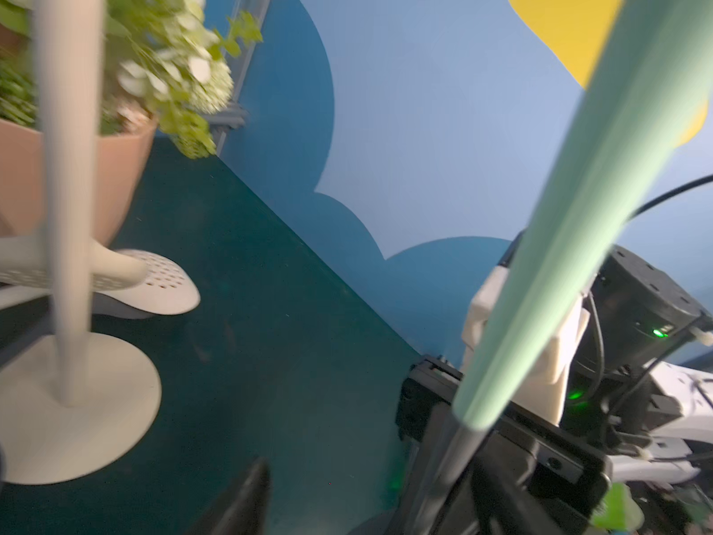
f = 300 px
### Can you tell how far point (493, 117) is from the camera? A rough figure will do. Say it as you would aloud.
Fifty centimetres.

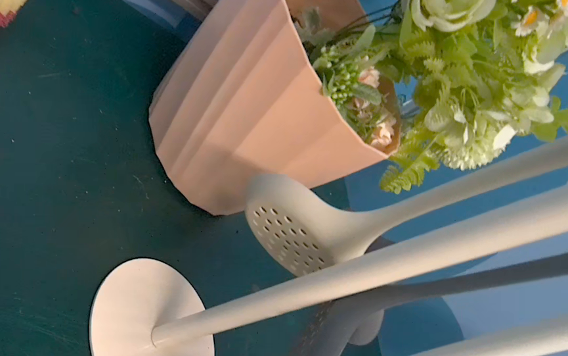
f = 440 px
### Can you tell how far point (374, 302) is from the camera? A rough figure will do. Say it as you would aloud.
Twenty-seven centimetres.

